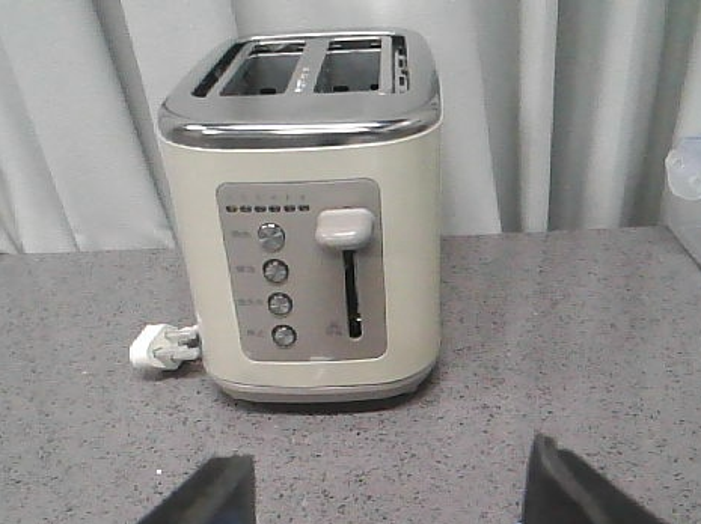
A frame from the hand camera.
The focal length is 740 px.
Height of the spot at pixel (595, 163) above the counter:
0.052 m.
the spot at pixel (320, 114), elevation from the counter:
0.182 m.
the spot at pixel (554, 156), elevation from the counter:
0.060 m.
